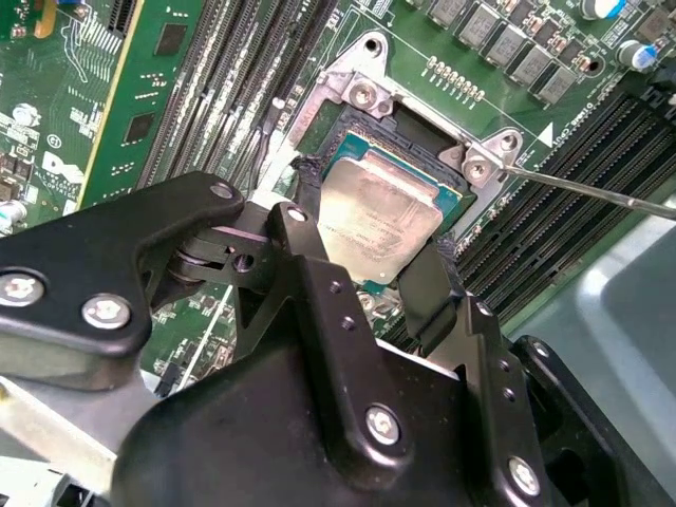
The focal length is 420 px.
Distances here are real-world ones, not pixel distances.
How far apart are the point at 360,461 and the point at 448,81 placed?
0.386ft

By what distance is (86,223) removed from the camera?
73 mm

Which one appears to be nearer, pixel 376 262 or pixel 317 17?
pixel 317 17

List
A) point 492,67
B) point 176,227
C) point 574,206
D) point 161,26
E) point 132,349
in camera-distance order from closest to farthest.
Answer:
point 132,349
point 176,227
point 161,26
point 492,67
point 574,206

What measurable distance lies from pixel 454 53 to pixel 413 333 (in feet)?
0.292

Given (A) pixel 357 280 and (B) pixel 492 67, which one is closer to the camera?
(B) pixel 492 67

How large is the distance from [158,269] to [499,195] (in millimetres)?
119

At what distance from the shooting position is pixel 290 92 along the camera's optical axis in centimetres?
13.7

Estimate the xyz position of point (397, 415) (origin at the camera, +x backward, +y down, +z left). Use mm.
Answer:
(-64, 25, -9)

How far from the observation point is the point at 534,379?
0.106 meters

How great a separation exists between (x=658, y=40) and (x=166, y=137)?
0.158 m

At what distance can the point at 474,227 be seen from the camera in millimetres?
161

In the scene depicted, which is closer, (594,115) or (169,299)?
(169,299)

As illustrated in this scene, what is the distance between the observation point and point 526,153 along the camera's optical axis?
14.5cm

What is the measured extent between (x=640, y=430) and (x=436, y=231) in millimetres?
89

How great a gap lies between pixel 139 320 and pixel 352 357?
0.111ft

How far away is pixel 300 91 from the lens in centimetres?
13.7

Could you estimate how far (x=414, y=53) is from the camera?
0.130 meters

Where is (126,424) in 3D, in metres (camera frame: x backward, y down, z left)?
(-0.058, 0.024, 0.029)

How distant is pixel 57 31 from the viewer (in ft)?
0.437

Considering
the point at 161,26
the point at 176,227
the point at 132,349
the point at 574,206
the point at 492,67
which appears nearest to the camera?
the point at 132,349

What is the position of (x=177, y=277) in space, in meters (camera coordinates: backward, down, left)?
(-0.099, 0.006, 0.038)

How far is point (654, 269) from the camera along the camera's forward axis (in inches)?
5.83
